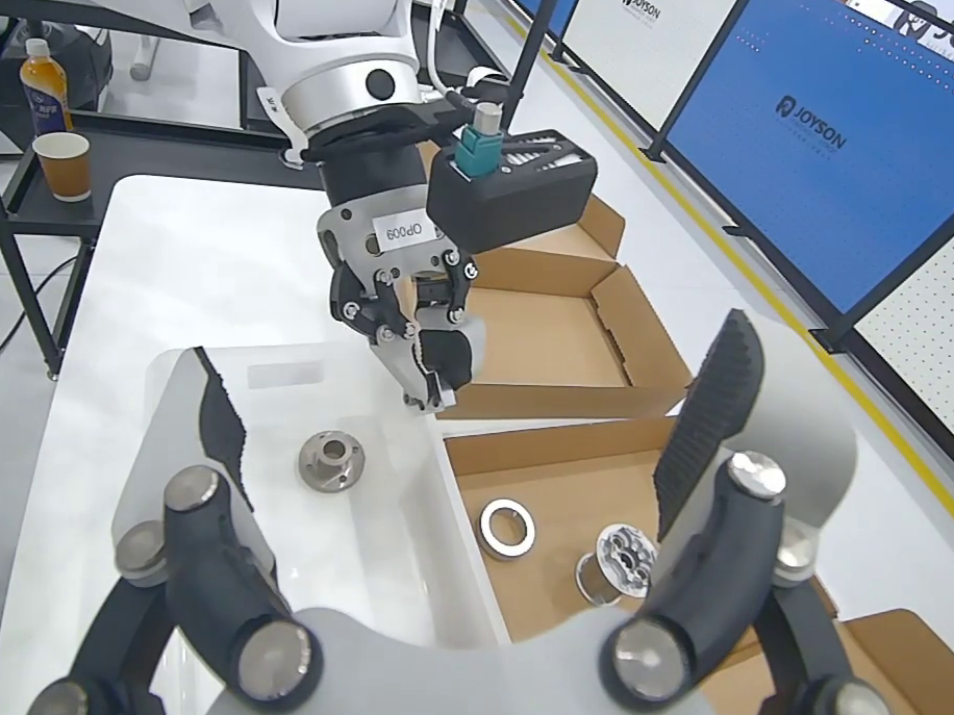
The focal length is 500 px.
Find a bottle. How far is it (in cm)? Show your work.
Location: (40, 76)
Edge pixels: (38, 38), (50, 131)
Apparent size = √((50 - 38)² + (131 - 38)²) = 94 px
True size ≈ 12.1 cm
Depth = focal length × true size / apparent size = 500 × 12.1 / 94 = 64.4 cm
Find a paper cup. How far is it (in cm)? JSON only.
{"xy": [64, 152], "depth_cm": 62.0}
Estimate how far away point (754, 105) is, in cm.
143.7
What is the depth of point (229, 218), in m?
0.55
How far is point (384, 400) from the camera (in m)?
0.47
